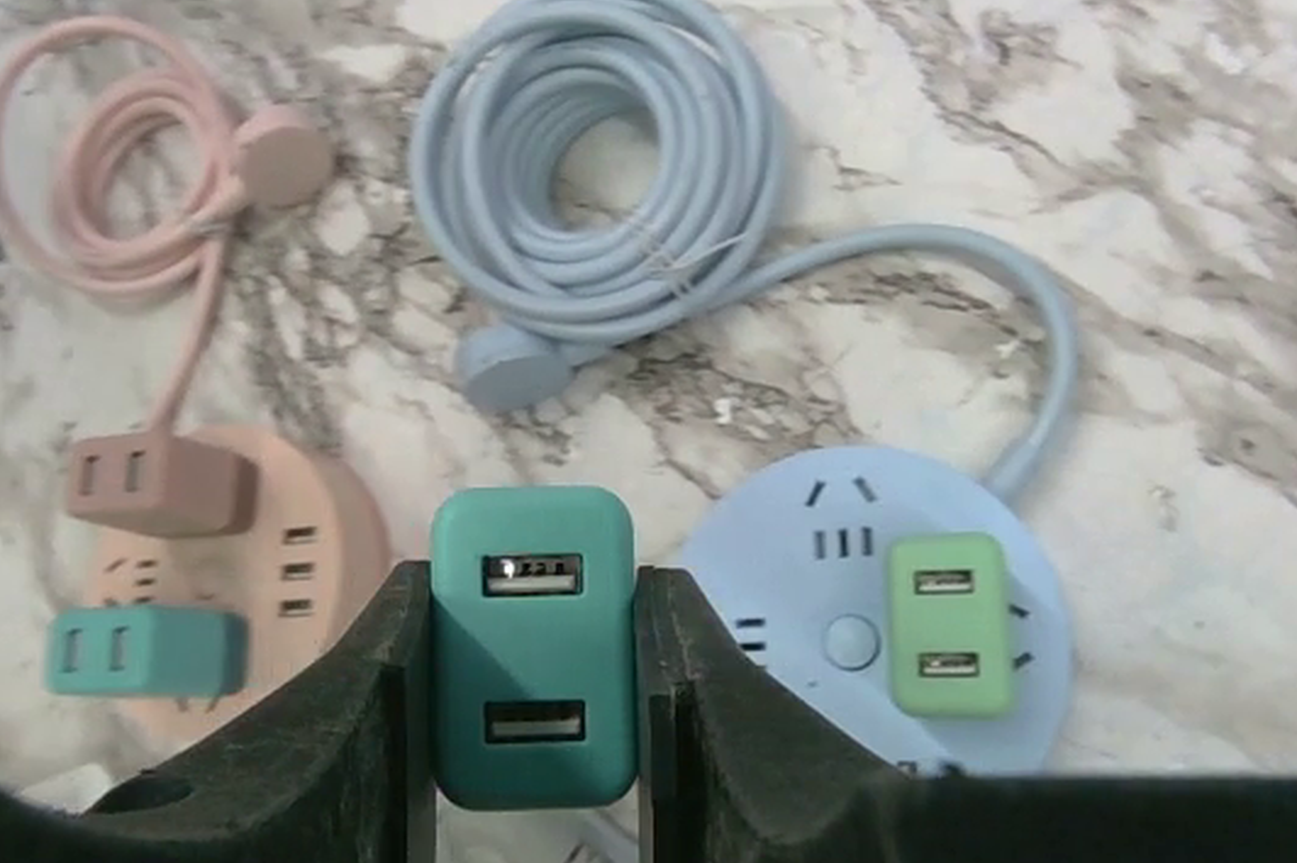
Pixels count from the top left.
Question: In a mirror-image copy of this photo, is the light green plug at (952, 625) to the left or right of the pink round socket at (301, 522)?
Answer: Left.

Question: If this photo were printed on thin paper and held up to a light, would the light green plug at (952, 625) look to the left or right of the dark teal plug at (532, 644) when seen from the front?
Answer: Right.

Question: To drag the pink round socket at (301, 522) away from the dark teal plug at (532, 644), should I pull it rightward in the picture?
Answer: No.

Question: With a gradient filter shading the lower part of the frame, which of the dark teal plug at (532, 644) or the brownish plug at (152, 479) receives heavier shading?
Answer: The dark teal plug.

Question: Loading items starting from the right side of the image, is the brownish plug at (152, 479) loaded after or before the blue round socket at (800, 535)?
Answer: After.

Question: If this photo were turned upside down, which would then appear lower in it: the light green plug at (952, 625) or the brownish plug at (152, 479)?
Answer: The brownish plug.

